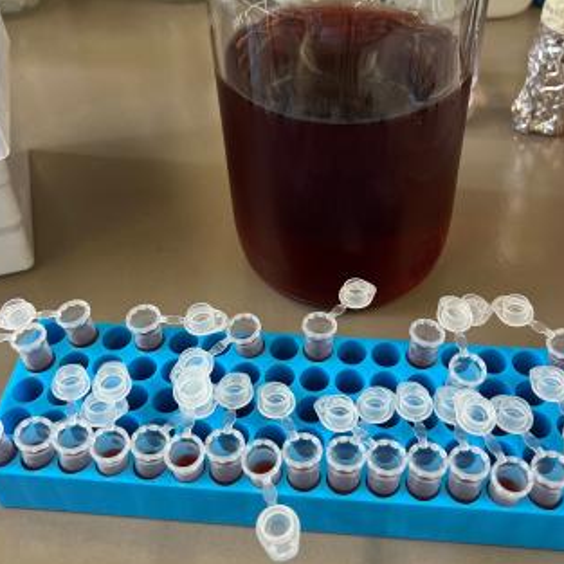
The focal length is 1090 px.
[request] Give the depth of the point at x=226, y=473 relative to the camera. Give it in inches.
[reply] I'd say 15 in.
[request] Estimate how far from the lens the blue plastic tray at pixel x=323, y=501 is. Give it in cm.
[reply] That's 37 cm.
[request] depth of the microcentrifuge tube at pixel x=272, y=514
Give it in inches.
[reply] Maybe 14 in.
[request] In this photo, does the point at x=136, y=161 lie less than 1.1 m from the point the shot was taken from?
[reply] Yes.
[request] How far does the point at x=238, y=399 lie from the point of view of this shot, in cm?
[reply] It's about 38 cm away.
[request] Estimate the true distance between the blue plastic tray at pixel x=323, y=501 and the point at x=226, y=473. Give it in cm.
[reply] About 3 cm.
